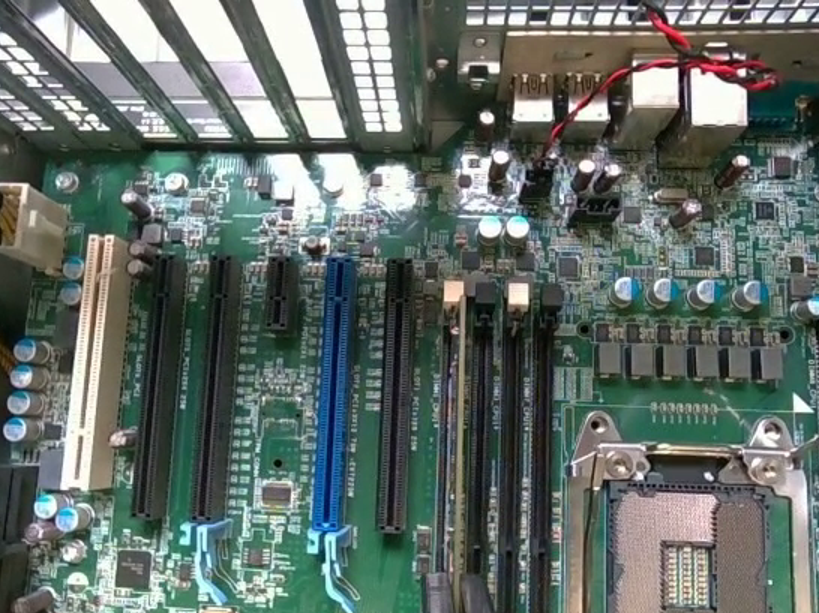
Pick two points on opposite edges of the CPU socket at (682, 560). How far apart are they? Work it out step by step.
True size ≈ 7.8 cm
Endpoints: (564, 557), (808, 564)
Size in the image = √((808 − 564)² + (564 − 557)²) = 244 px
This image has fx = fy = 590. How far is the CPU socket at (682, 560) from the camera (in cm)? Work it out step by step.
Depth = focal length × true size / size in the image = 590 × 7.8 / 244 = 18.9 cm
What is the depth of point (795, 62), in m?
0.185
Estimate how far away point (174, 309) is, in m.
0.208
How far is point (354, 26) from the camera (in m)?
0.150
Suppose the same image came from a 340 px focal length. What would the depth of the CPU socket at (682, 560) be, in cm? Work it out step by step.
Depth = focal length × true size / size in the image = 340 × 7.8 / 244 = 10.9 cm
